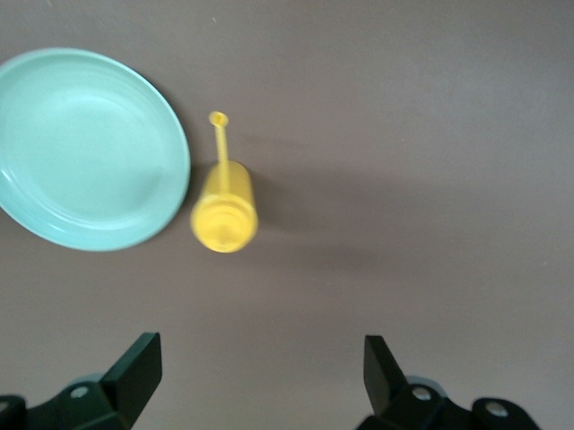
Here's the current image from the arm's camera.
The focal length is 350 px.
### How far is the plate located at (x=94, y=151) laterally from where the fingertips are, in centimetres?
left 19.0 cm

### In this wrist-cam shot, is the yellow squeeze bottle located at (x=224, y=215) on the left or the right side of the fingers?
left

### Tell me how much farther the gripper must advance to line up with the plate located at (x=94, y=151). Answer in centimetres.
21.0 cm

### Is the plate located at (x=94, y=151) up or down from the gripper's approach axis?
up

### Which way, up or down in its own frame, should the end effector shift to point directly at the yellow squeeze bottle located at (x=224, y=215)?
up

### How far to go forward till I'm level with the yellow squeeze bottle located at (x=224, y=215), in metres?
0.094 m

